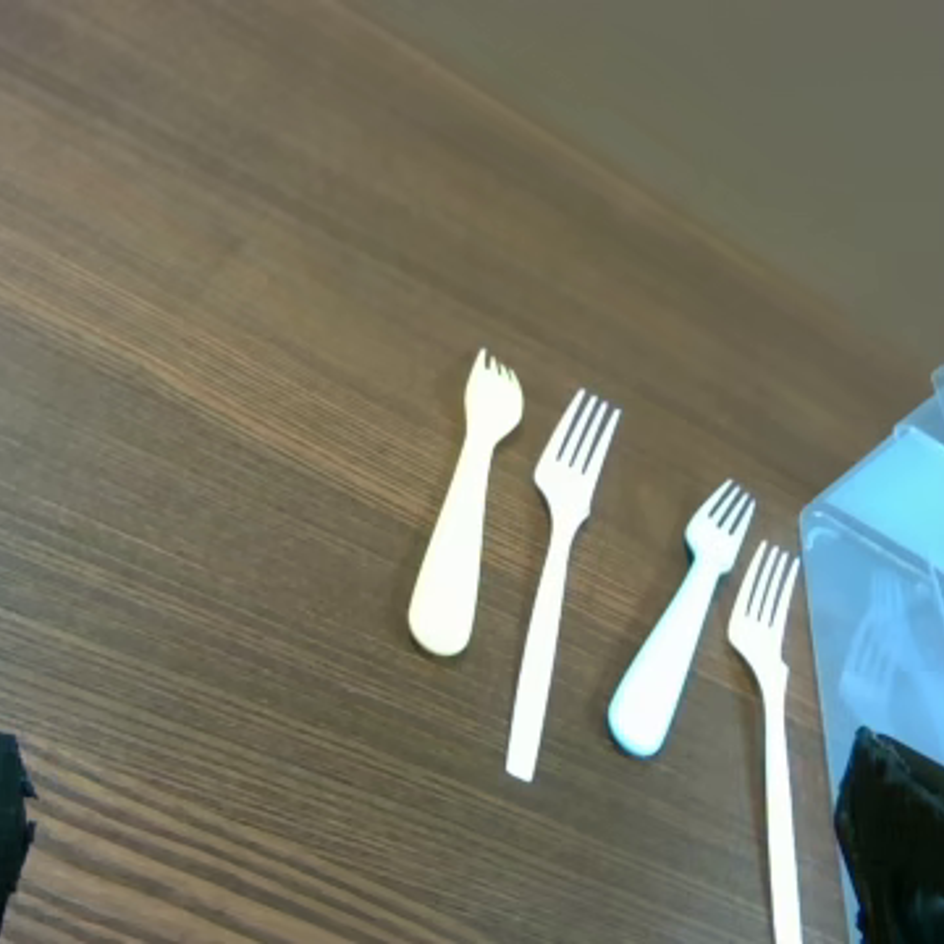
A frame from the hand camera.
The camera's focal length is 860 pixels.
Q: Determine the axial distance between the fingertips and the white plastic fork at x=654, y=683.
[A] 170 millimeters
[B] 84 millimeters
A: [A] 170 millimeters
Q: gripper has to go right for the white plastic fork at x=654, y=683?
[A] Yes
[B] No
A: [A] Yes
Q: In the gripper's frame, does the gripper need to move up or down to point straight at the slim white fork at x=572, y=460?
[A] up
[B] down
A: [B] down
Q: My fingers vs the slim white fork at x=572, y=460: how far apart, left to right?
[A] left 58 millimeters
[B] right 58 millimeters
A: [B] right 58 millimeters
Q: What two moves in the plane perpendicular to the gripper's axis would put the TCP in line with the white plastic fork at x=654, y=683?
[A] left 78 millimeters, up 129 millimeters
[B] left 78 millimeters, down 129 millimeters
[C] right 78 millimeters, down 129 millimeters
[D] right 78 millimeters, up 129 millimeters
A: [C] right 78 millimeters, down 129 millimeters
